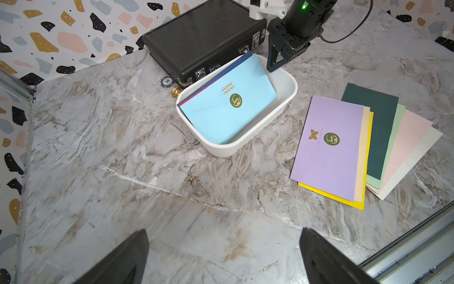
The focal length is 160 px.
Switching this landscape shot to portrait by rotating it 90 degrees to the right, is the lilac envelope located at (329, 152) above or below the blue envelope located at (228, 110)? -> below
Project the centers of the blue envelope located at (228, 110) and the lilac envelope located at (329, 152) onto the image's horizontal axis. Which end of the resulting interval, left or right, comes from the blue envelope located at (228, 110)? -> left
